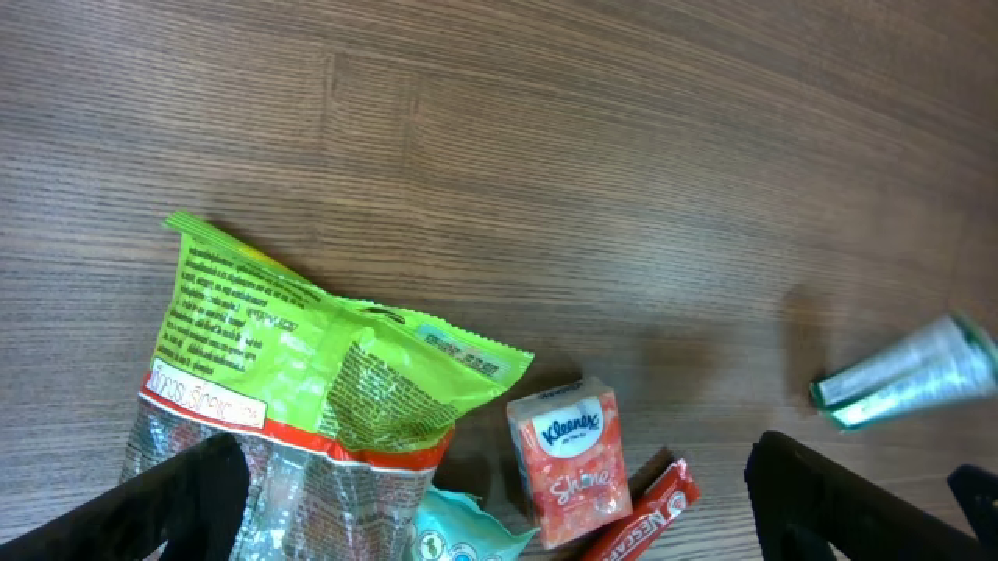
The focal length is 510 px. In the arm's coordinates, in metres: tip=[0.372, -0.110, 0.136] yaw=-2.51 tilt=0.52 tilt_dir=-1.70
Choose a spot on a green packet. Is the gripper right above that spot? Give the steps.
Green packet: pixel (337, 374)
Going straight down, the gripper lands at: (394, 343)
Gap right in the picture ≈ -0.021 m
Gap up in the picture ≈ -0.009 m
Picture right, in the arm's axes = (cos(yaw), sin(yaw)) = (cos(-2.51), sin(-2.51)) = (-0.807, -0.590)
Picture up, in the arm's axes = (-sin(yaw), cos(yaw)) = (0.590, -0.807)
Move = gap right · picture right + gap up · picture up = -0.021 · (-0.807, -0.590) + (-0.009) · (0.590, -0.807) = (0.012, 0.020) m
Target = tip + move = (0.372, -0.110) + (0.012, 0.020) = (0.384, -0.090) m
Length of the move = √(0.012² + 0.020²) = 0.023 m
Lined up (within 0.02 m)? 0.023 ≥ 0.02, so no
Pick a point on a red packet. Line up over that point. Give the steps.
Red packet: pixel (563, 419)
Going straight down, the gripper lands at: (394, 343)
Gap right in the picture ≈ 0.082 m
Gap up in the picture ≈ -0.045 m
Picture right, in the arm's axes = (cos(yaw), sin(yaw)) = (cos(-2.51), sin(-2.51)) = (-0.807, -0.590)
Picture up, in the arm's axes = (-sin(yaw), cos(yaw)) = (0.590, -0.807)
Move = gap right · picture right + gap up · picture up = 0.082 · (-0.807, -0.590) + (-0.045) · (0.590, -0.807) = (-0.093, -0.012) m
Target = tip + move = (0.372, -0.110) + (-0.093, -0.012) = (0.279, -0.122) m
Length of the move = √((-0.093)² + (-0.012)²) = 0.094 m
Lined up to begin with (within 0.02 m)? 0.094 ≥ 0.02, so no
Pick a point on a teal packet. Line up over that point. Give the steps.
Teal packet: pixel (459, 535)
Going straight down, the gripper lands at: (394, 343)
Gap right in the picture ≈ 0.031 m
Gap up in the picture ≈ -0.095 m
Picture right, in the arm's axes = (cos(yaw), sin(yaw)) = (cos(-2.51), sin(-2.51)) = (-0.807, -0.590)
Picture up, in the arm's axes = (-sin(yaw), cos(yaw)) = (0.590, -0.807)
Move = gap right · picture right + gap up · picture up = 0.031 · (-0.807, -0.590) + (-0.095) · (0.590, -0.807) = (-0.081, 0.058) m
Target = tip + move = (0.372, -0.110) + (-0.081, 0.058) = (0.291, -0.052) m
Length of the move = √((-0.081)² + 0.058²) = 0.100 m
Lined up to begin with (within 0.02 m)? 0.100 ≥ 0.02, so no
